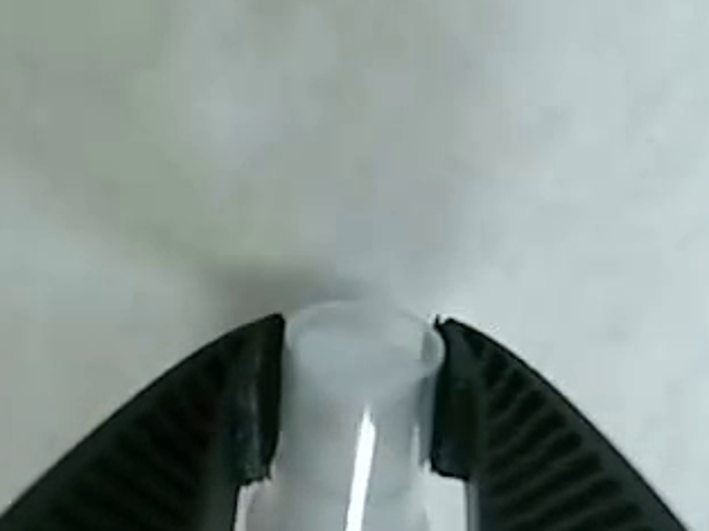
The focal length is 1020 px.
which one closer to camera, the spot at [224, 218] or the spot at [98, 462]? the spot at [98, 462]
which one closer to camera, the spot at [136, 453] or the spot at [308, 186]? the spot at [136, 453]
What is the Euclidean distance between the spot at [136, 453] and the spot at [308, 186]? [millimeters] 59mm
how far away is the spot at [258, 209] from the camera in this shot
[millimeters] 159mm
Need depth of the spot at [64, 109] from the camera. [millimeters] 150mm
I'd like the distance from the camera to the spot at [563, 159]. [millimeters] 156mm
